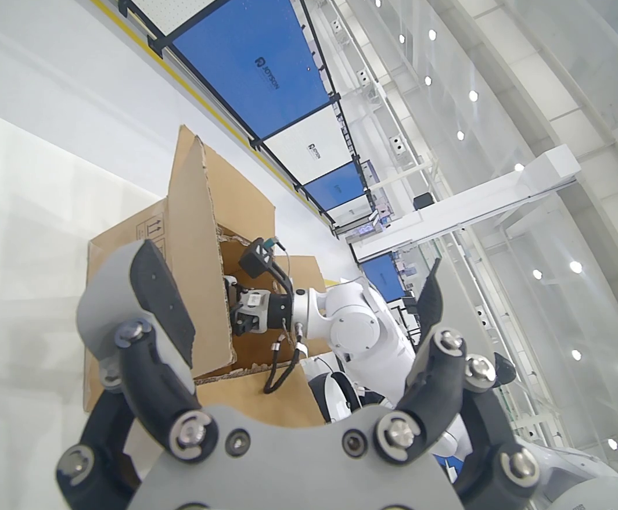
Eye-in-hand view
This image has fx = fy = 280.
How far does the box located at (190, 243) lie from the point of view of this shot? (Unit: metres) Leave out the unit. 0.268
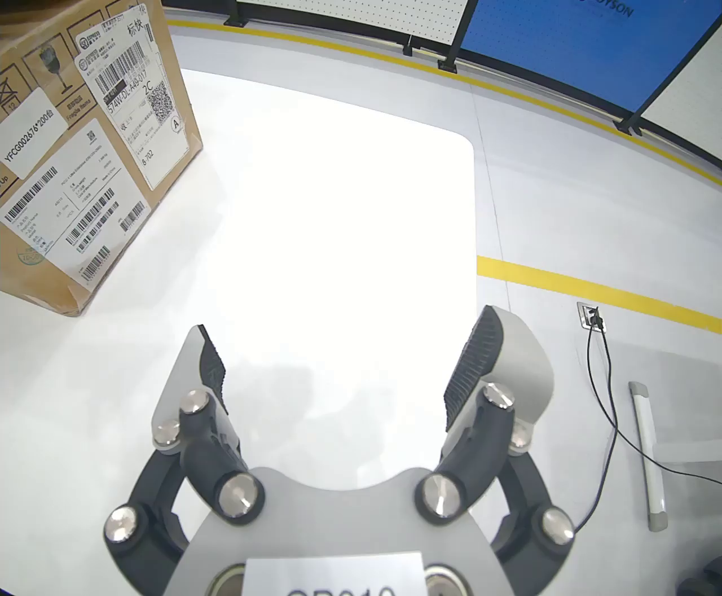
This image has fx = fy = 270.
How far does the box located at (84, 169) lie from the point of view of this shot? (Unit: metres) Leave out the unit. 0.189
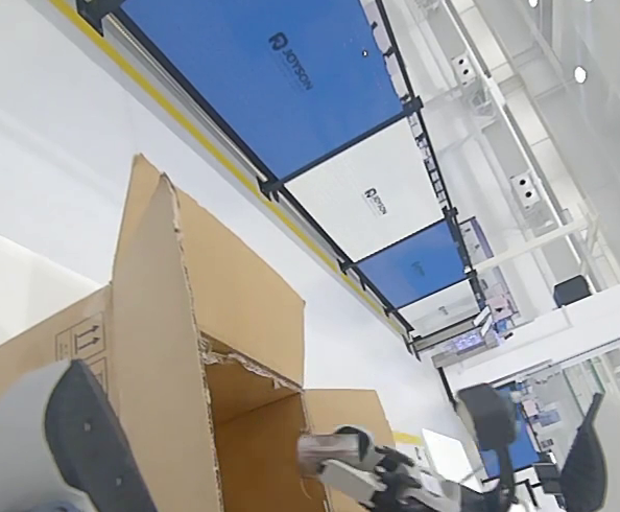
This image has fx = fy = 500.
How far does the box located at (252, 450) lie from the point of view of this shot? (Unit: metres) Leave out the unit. 0.586
